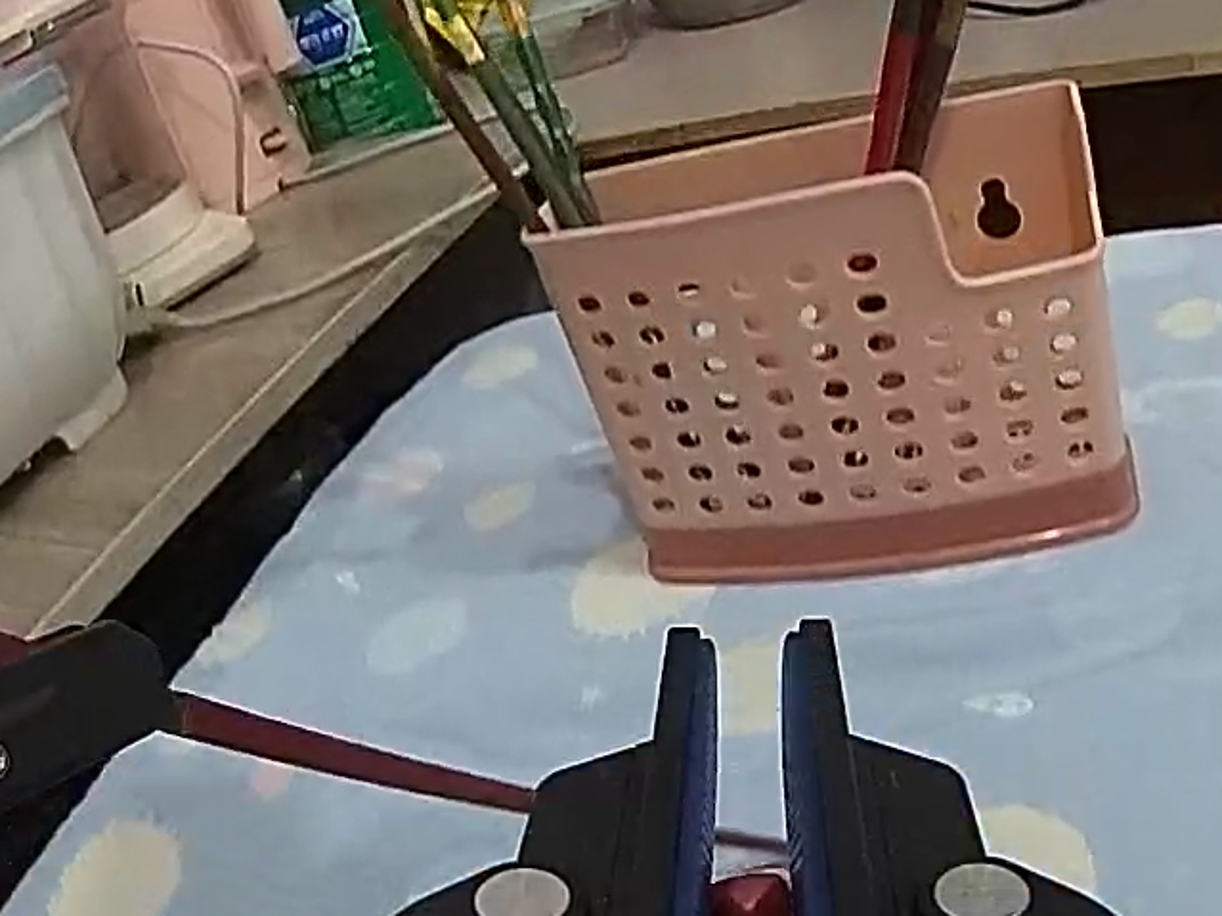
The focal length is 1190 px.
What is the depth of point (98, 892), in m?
0.365
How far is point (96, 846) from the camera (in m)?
0.385
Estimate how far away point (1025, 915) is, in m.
0.070
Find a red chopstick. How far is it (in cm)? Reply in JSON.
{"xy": [899, 52], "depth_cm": 33.2}
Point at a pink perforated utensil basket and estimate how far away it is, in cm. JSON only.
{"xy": [836, 371], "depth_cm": 38.6}
